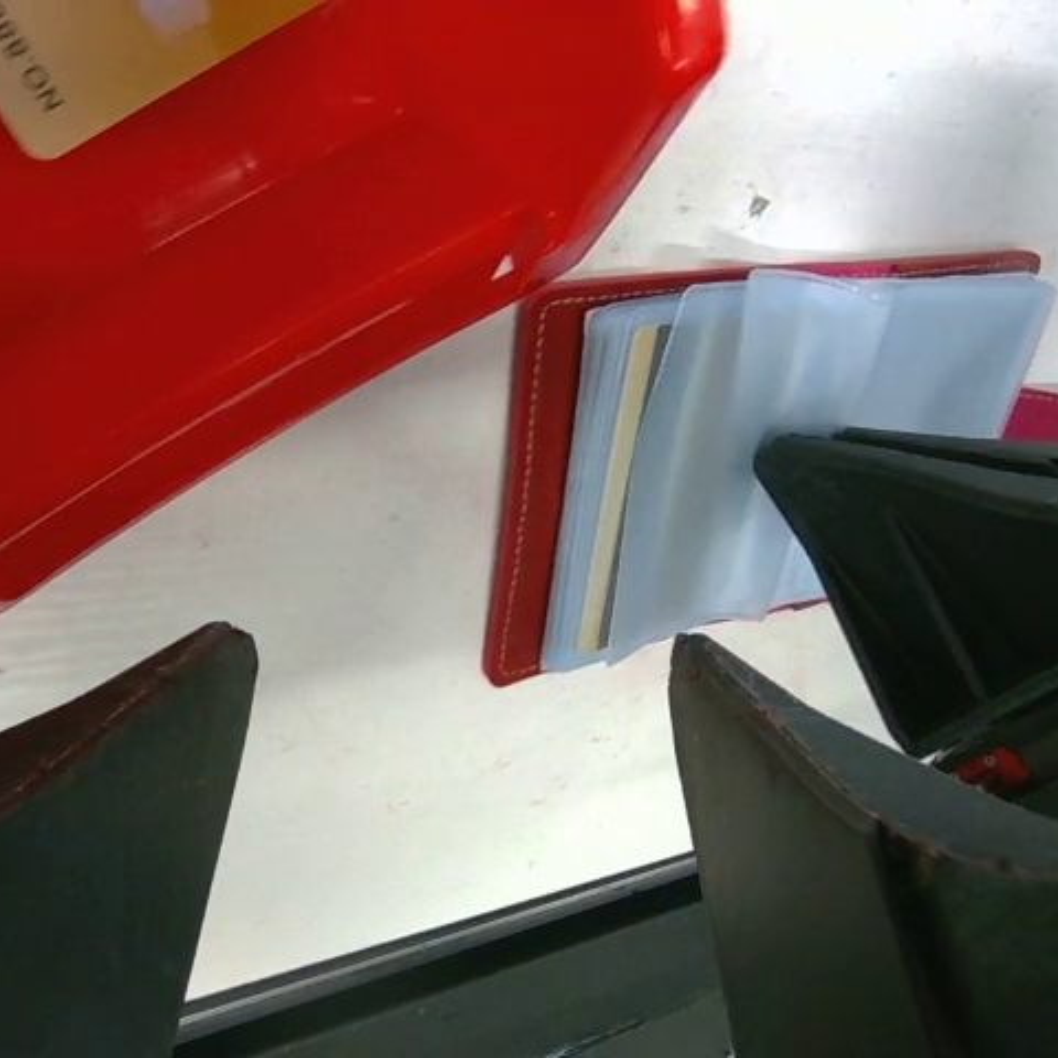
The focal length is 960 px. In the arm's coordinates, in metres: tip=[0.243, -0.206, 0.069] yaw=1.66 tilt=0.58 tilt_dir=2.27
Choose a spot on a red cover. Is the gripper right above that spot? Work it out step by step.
Red cover: pixel (1054, 417)
Spot straight below the gripper: (324, 478)
Error right in the picture: about 0.224 m
Error up in the picture: about -0.029 m (measured parallel to the ground, though from here the point appears above the landing spot)
Picture right, in the arm's axes = (cos(yaw), sin(yaw)) = (cos(1.66), sin(1.66)) = (-0.089, 0.996)
Picture up, in the arm's axes = (-sin(yaw), cos(yaw)) = (-0.996, -0.089)
Move = error right * picture right + error up * picture up = 0.224 * (-0.089, 0.996) + (-0.029) * (-0.996, -0.089) = (0.009, 0.226) m
Target = tip + move = (0.243, -0.206) + (0.009, 0.226) = (0.252, 0.020) m
Length of the move = sqrt(0.009^2 + 0.226^2) = 0.226 m
Lined up (within 0.02 m)? 0.226 >= 0.02, so no
